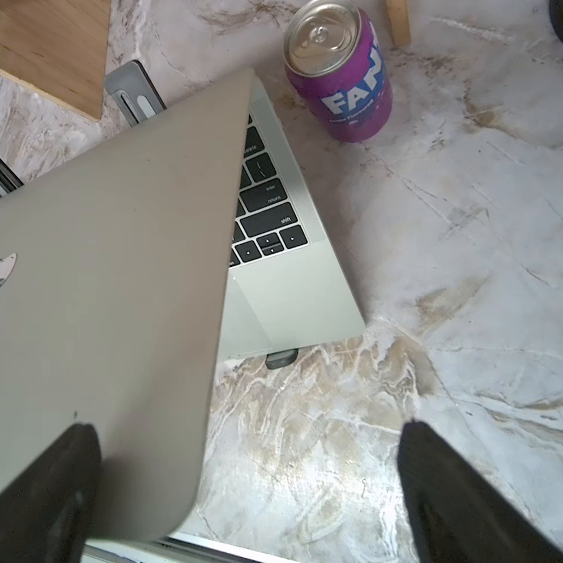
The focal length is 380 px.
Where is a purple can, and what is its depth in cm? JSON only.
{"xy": [333, 55], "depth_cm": 24.8}
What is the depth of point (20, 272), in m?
0.191
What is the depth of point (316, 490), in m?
0.322
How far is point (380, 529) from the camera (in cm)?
29.7
